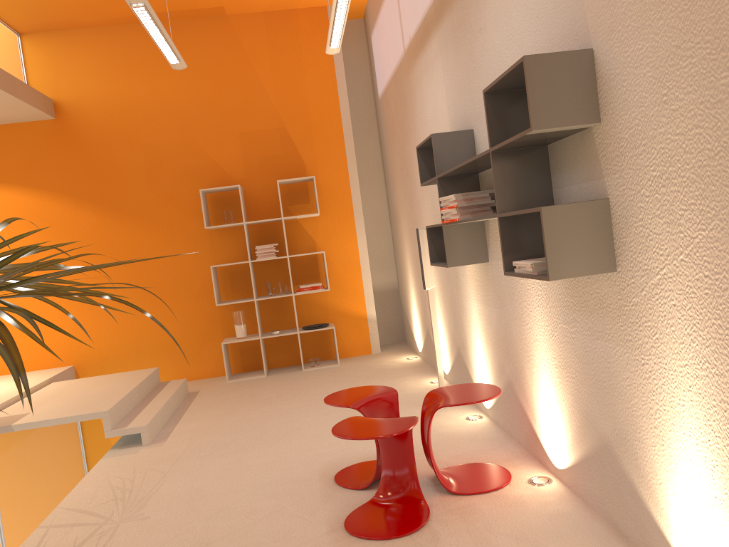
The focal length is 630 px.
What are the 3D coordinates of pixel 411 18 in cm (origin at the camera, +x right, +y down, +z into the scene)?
(36, -198, 492)

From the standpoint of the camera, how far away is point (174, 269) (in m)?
6.81

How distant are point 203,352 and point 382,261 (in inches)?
91.2

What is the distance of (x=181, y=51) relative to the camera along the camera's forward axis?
22.1 ft

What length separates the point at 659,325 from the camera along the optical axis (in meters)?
2.02

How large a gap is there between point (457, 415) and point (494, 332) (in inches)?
32.2

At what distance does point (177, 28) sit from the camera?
6710 millimetres

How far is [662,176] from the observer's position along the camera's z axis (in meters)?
1.90

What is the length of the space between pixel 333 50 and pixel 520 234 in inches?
118

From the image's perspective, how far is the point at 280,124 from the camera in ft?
22.5

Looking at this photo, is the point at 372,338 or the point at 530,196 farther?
the point at 372,338

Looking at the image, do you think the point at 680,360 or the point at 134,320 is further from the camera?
the point at 134,320

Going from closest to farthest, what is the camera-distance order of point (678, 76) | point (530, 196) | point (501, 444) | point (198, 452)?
point (678, 76) < point (530, 196) < point (501, 444) < point (198, 452)

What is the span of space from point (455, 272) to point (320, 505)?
2048 mm

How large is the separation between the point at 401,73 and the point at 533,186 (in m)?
3.21

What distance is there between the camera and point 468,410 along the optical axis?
4437 millimetres

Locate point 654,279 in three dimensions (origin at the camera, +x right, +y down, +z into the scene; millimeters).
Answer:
(927, 19, 2018)

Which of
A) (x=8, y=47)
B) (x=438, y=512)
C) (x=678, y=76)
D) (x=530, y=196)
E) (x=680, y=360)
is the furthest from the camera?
(x=8, y=47)

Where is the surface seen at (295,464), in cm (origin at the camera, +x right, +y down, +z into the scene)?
(-42, 115, 380)

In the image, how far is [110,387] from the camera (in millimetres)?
5466

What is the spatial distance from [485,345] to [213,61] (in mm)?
4530

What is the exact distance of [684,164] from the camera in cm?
179

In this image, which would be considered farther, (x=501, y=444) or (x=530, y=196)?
(x=501, y=444)
